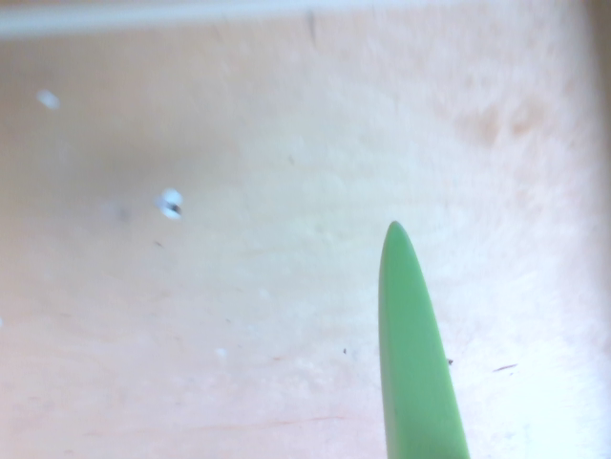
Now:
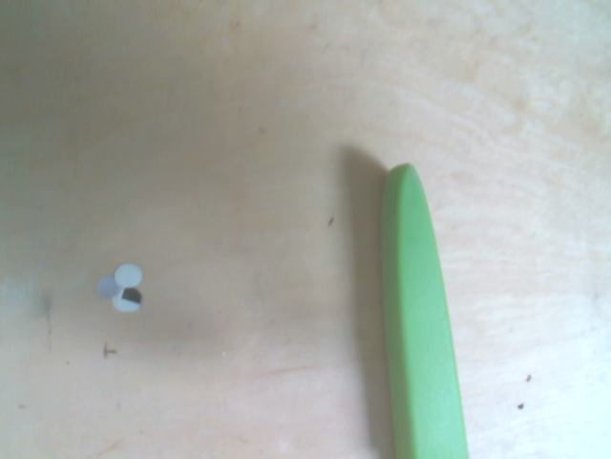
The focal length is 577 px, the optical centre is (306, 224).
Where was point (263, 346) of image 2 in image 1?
[252, 236]
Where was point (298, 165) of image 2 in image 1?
[269, 127]
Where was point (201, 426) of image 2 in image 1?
[217, 284]
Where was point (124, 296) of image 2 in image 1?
[168, 207]
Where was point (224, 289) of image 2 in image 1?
[227, 202]
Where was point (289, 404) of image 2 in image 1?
[269, 270]
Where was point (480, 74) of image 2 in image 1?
[376, 69]
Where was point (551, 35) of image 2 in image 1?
[417, 45]
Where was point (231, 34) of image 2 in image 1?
[226, 50]
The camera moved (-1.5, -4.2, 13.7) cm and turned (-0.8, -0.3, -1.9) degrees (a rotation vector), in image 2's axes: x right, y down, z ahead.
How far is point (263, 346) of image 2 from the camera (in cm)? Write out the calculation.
In image 1: (252, 236)
Lens distortion: small
With the camera's turn undone = (252, 236) rotated by (0.8, 0.3, 1.9) degrees = (255, 226)
Shift in y = 226 − 346 = -120 px
Pixels from centre = 226 − 224 = 2 px
Depth = (focal length × move down − pixels from centre × move ahead) / shift = (577 × (-4.2) − 2 × 13.7) / (-120) = (-2423.4 − 27.4) / (-120) = -2450.8 / (-120) = 20.4 cm
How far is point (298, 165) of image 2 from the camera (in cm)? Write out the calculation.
In image 1: (269, 127)
Lens distortion: small
With the camera's turn undone = (269, 127) rotated by (0.8, 0.3, 1.9) degrees = (275, 118)
Shift in y = 118 − 165 = -47 px
Pixels from centre = 118 − 224 = -106 px
Depth = (focal length × move down − pixels from centre × move ahead) / shift = (577 × (-4.2) − (-106) × 13.7) / (-47) = (-2423.4 − (-1452.2)) / (-47) = -971.2 / (-47) = 20.7 cm
